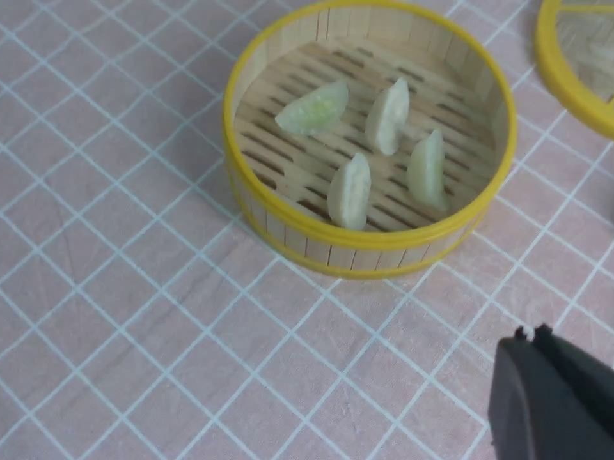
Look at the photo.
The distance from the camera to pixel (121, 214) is 470 mm.
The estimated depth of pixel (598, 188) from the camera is 493 mm.
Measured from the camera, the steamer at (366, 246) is 397 mm away.
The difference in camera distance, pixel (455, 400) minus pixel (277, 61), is -84 mm.
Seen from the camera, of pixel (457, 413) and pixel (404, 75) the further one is pixel (404, 75).
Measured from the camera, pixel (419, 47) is 489 mm away.
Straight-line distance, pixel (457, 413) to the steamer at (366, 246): 134 mm.
